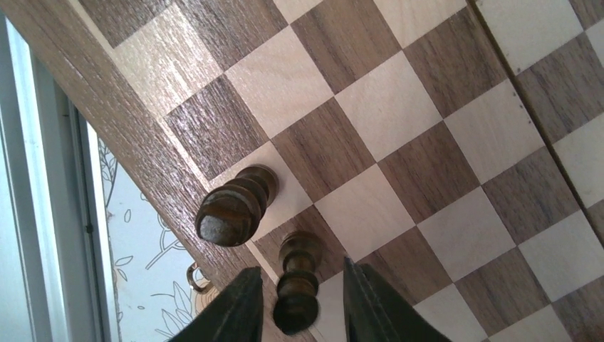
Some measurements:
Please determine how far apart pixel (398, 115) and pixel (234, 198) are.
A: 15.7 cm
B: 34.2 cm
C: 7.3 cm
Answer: C
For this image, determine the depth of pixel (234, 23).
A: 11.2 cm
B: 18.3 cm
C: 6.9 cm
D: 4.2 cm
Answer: A
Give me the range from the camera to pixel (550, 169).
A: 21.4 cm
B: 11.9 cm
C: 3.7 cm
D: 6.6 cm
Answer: B
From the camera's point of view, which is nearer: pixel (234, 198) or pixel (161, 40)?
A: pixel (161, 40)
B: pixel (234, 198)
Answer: B
